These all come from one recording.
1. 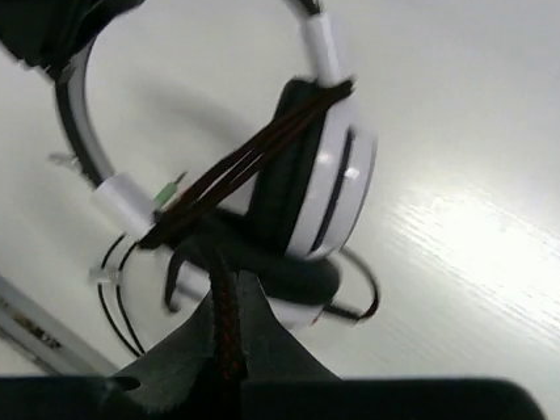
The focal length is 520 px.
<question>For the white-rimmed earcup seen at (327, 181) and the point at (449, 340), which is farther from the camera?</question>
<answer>the point at (449, 340)</answer>
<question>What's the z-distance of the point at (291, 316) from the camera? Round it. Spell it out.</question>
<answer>twenty-five centimetres</answer>
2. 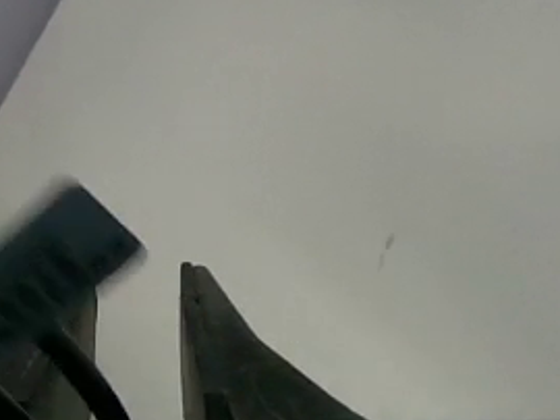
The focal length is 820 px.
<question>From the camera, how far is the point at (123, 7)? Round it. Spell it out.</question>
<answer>fifty-four centimetres</answer>
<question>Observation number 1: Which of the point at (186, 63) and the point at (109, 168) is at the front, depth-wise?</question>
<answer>the point at (109, 168)</answer>
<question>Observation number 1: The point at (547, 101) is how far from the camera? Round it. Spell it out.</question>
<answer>forty centimetres</answer>
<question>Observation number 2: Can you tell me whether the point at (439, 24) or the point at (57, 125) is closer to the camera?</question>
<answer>the point at (439, 24)</answer>
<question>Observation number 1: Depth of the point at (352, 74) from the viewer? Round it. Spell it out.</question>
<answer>forty-one centimetres</answer>
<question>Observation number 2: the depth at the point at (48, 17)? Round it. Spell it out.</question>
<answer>seventy centimetres</answer>
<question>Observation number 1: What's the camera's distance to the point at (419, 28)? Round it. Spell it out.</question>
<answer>forty-two centimetres</answer>
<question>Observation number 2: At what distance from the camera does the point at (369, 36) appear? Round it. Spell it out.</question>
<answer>thirty-five centimetres</answer>
